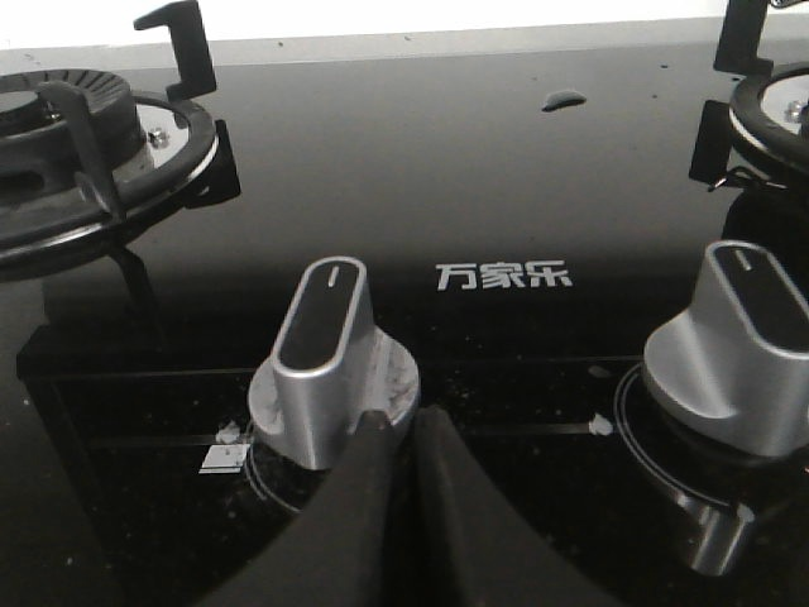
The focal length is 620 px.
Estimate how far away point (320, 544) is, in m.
0.066
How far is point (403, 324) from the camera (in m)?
0.204
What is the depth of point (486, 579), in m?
0.060
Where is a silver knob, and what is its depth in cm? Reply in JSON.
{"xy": [335, 367], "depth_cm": 13.4}
